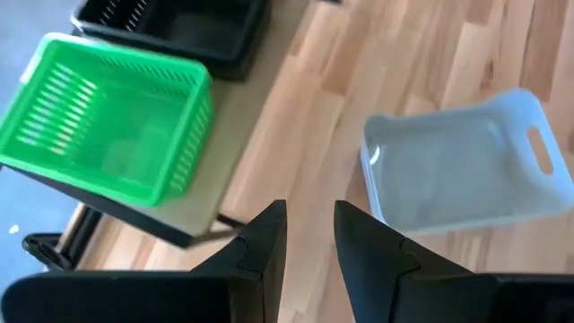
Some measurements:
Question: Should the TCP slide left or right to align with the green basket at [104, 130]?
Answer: left

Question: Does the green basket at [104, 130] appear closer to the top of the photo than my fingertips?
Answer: yes

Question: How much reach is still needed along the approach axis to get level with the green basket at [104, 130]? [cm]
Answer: 18.2

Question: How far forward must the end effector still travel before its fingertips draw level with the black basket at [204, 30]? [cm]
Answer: 25.4

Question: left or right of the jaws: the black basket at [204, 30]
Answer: left

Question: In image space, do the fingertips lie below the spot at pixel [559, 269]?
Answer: no

